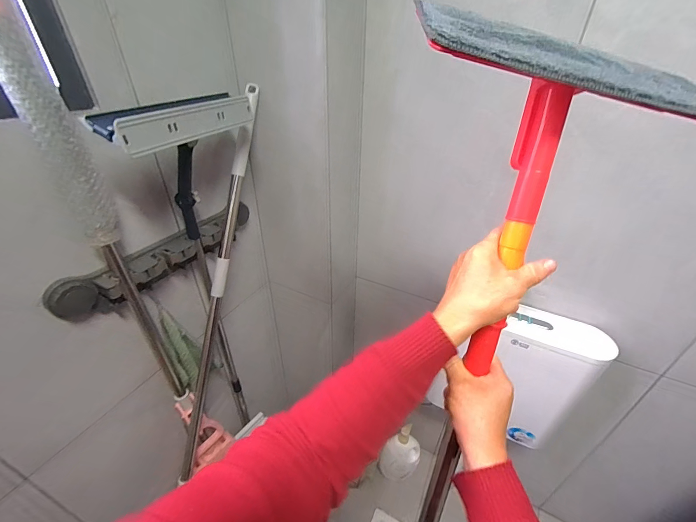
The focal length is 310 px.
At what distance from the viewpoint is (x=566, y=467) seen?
1.05 meters

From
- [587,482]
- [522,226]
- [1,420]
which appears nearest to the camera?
[522,226]

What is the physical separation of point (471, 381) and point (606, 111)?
56.8 cm

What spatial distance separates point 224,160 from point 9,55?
366 millimetres

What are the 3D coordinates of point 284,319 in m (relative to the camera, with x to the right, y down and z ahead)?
(-0.229, 0.210, 1.111)

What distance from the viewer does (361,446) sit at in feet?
0.95

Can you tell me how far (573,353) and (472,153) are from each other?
20.40 inches

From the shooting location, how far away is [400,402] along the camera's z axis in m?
0.30

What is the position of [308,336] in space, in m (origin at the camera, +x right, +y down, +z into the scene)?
(-0.147, 0.281, 1.140)

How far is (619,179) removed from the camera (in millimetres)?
595

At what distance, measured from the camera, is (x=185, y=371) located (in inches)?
29.23

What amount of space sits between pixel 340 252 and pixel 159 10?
63.8 cm

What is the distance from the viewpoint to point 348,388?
0.976 feet

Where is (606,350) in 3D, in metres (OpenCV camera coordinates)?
(0.581, 0.203, 0.694)

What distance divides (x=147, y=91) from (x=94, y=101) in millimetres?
98

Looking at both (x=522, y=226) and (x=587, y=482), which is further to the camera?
(x=587, y=482)

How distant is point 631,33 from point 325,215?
0.64m

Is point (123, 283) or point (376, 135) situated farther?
point (376, 135)

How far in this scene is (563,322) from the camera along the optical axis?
0.75m

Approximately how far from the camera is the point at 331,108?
65.2 centimetres

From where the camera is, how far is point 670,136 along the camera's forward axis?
0.53 m

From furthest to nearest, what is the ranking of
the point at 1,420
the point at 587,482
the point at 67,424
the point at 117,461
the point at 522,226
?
the point at 587,482, the point at 117,461, the point at 67,424, the point at 1,420, the point at 522,226

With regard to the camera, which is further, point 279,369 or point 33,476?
point 279,369
